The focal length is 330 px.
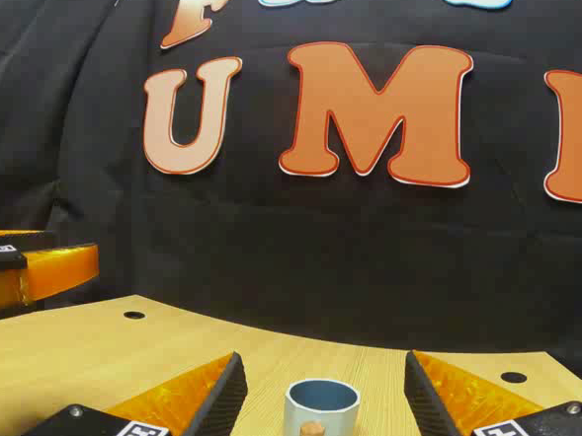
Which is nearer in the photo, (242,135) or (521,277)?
(521,277)

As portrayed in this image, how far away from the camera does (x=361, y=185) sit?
2.015 ft

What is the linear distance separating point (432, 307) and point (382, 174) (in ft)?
1.03

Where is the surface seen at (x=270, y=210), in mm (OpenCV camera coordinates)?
(-43, -19, 686)

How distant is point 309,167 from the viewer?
2.119 ft

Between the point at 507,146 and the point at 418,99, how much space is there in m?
0.20

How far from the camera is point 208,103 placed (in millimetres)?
720

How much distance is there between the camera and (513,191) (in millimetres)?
505

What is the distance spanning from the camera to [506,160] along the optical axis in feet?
1.65

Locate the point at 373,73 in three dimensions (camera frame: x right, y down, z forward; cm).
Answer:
(15.8, -33.5, 58.4)

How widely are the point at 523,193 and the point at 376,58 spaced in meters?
0.42

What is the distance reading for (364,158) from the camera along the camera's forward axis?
602 millimetres

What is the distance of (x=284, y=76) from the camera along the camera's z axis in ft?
2.16

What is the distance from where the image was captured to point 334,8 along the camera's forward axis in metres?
0.60

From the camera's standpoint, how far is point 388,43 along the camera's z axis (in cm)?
56.5

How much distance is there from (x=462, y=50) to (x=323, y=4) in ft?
1.12

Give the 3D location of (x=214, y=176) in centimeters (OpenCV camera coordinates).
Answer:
(-17.4, -11.2, 73.0)

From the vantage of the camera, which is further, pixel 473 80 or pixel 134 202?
pixel 134 202

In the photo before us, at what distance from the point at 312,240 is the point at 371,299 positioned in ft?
0.59

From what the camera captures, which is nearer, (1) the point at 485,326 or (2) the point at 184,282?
(1) the point at 485,326

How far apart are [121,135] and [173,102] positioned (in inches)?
7.20
